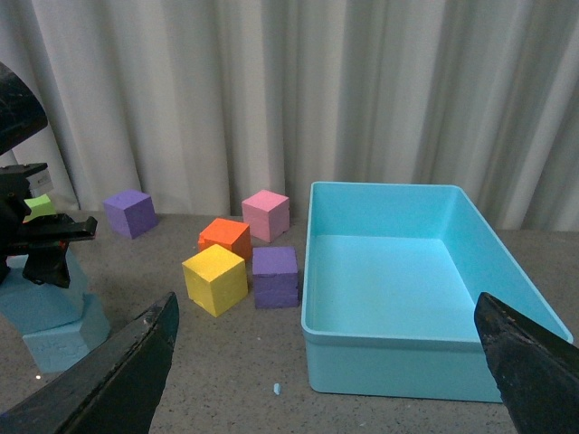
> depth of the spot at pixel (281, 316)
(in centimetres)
47.4 cm.
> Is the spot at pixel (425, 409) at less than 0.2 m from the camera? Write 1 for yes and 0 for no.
0
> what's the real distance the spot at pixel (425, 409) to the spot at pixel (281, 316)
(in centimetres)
19.7 cm.
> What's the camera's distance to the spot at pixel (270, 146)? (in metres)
0.639 m.
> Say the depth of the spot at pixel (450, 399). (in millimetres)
366 mm.
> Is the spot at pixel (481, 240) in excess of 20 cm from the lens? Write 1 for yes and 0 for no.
1
